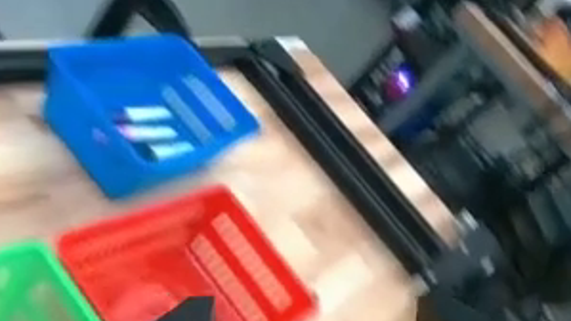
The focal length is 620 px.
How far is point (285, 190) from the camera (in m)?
0.600
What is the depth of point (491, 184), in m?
2.567
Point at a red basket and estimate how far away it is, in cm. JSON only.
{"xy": [188, 249], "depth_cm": 46.3}
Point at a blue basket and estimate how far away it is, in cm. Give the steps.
Pixel: (115, 77)
Edges: (88, 44), (192, 171)
Size in the image = √((192 − 88)² + (171 − 44)²) = 164 px
Actual size ≈ 12.3 cm
Distance from the camera = focal length × actual size ÷ size in the image = 620 × 12.3 ÷ 164 = 46.5 cm
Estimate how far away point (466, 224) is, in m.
0.750
